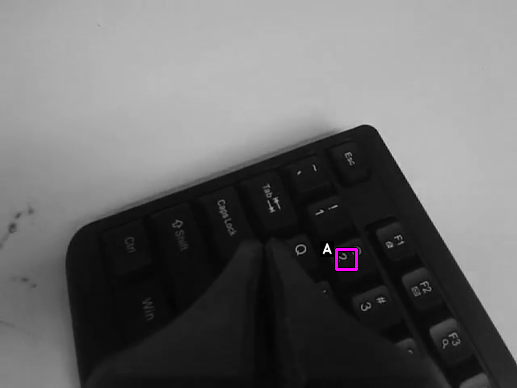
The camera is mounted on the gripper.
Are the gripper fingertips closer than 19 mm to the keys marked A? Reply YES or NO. NO
